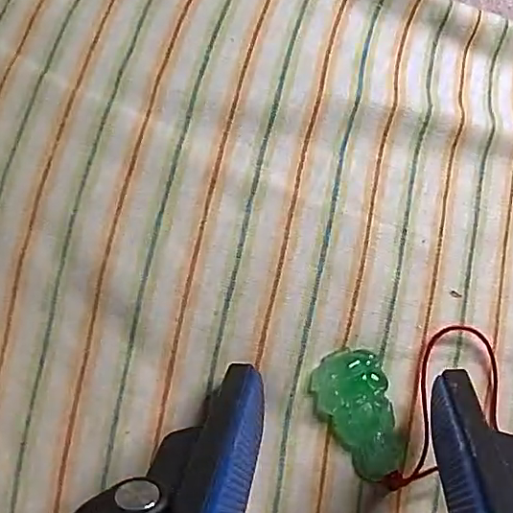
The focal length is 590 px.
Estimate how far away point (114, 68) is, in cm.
12.9
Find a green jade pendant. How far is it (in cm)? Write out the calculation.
Pixel: (357, 414)
Opposite edges: (327, 425), (394, 405)
Size in pixels = √((394 − 327)² + (425 − 405)²) = 70 px
Real size ≈ 1.6 cm
Depth = focal length × real size ÷ size in pixels = 590 × 1.6 ÷ 70 = 13.5 cm
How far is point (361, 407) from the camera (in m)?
0.128
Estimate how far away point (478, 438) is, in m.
0.094
